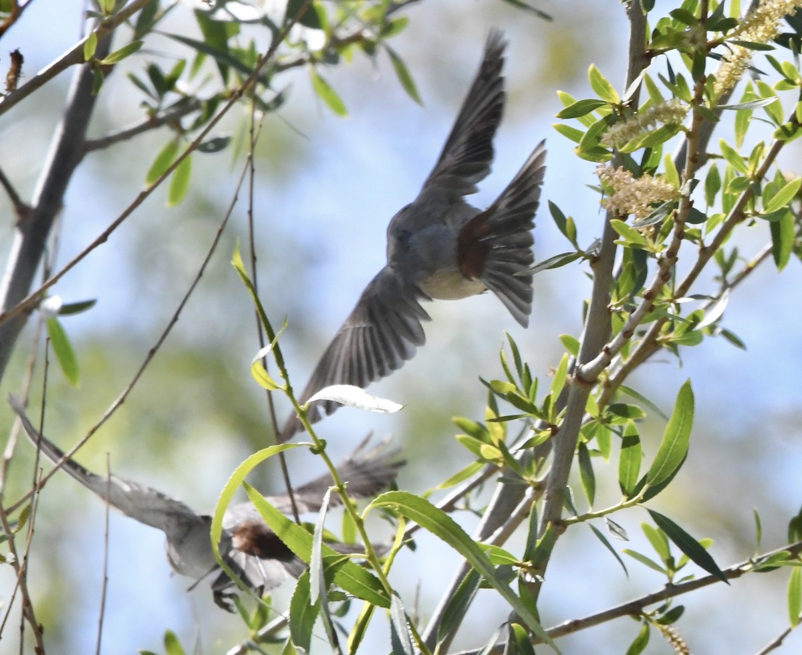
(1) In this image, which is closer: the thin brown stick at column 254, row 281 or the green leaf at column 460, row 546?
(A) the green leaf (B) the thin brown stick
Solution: (A)
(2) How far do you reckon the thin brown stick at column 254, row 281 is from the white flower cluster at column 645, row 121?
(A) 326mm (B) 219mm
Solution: (B)
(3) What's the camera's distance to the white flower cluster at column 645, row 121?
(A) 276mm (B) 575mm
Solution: (B)
